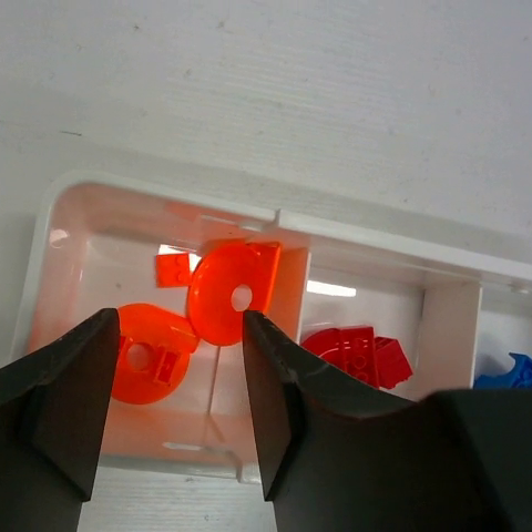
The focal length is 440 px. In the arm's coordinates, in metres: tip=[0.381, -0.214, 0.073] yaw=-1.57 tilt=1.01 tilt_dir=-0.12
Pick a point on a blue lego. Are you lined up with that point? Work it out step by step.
Blue lego: pixel (527, 374)
Going straight down, the gripper lands at: (168, 319)
Error right in the picture ≈ 0.184 m
Error up in the picture ≈ -0.029 m
Picture right, in the arm's axes = (cos(yaw), sin(yaw)) = (cos(-1.57), sin(-1.57)) = (0.001, -1.000)
Picture up, in the arm's axes = (-sin(yaw), cos(yaw)) = (1.000, 0.001)
Move = error right × picture right + error up × picture up = 0.184 × (0.001, -1.000) + (-0.029) × (1.000, 0.001) = (-0.029, -0.184) m
Goal = tip + move = (0.381, -0.214) + (-0.029, -0.184) = (0.352, -0.398) m
Length of the move = √((-0.029)² + (-0.184)²) = 0.186 m
Lined up (within 0.02 m)? 0.186 ≥ 0.02, so no
